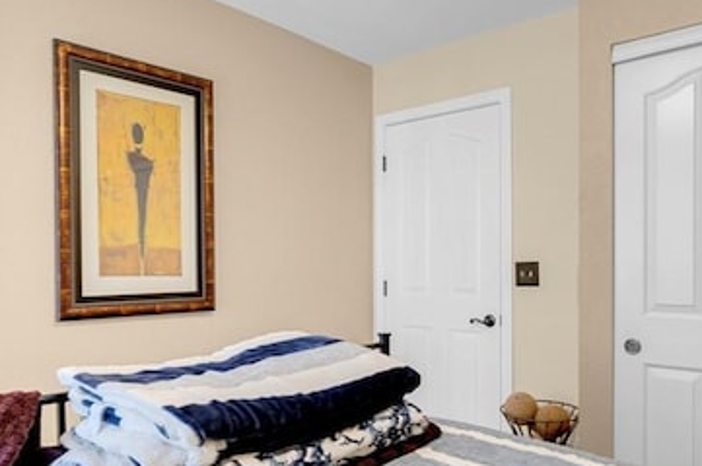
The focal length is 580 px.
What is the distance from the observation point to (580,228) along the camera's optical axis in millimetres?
2368

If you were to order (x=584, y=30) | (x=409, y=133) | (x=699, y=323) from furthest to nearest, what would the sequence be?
(x=409, y=133)
(x=584, y=30)
(x=699, y=323)

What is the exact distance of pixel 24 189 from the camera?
2185 mm

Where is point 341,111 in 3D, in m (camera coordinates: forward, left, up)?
(3.41, 0.05, 0.69)

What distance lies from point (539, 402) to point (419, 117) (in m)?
1.70

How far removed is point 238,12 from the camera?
291cm

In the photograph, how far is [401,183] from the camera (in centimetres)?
342

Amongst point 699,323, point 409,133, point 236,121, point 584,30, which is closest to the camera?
point 699,323

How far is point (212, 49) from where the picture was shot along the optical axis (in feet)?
9.21

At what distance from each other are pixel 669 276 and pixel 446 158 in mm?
1424

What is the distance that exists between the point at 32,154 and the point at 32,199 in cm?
16

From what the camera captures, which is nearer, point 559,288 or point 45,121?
point 45,121

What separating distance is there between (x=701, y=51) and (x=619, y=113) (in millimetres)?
340

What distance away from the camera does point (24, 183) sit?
219cm

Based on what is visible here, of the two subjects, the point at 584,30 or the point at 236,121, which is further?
the point at 236,121

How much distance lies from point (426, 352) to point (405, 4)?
182 cm

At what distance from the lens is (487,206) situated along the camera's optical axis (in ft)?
10.00

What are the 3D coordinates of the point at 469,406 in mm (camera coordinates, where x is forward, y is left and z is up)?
(3033, -644, -943)

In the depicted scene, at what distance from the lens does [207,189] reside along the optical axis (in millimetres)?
2696

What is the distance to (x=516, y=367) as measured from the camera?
285cm

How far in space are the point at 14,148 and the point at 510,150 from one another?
217 centimetres

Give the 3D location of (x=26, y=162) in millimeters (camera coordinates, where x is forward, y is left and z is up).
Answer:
(2196, 1165, 248)

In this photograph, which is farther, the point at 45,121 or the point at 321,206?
the point at 321,206
